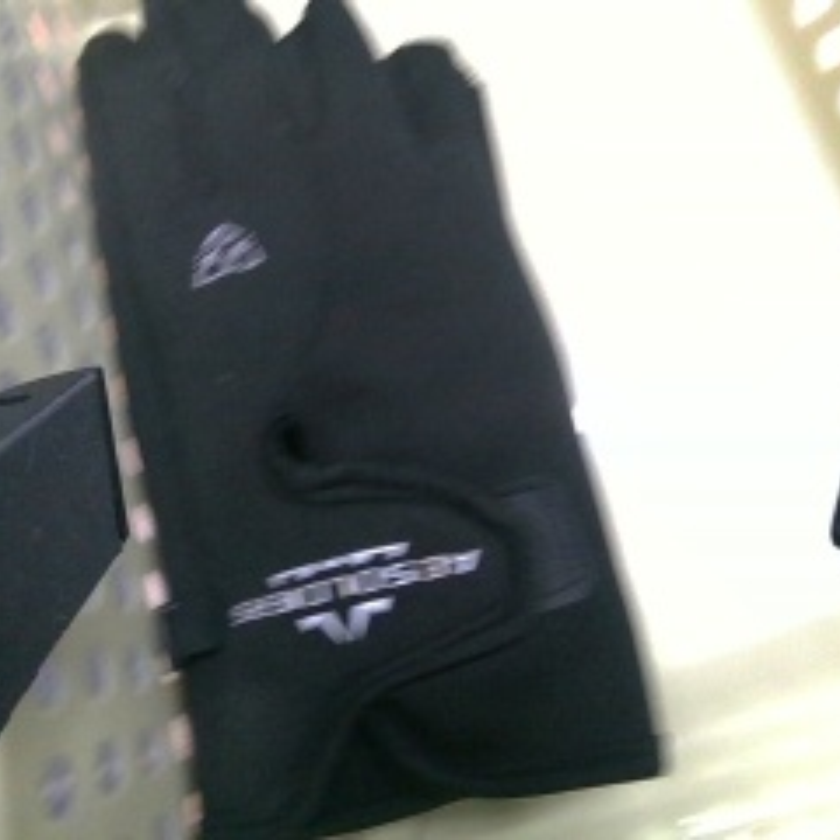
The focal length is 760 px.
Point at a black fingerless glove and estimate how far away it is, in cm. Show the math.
Location: (372, 435)
Endpoints: (138, 437), (558, 360)
Span in the image = √((558 - 138)² + (437 - 360)²) = 427 px
Physical span ≈ 9.2 cm
Distance = focal length × physical span / span in the image = 760 × 9.2 / 427 = 16.4 cm
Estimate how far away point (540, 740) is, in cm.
15.1
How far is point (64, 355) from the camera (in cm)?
14.8
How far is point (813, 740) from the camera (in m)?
0.167
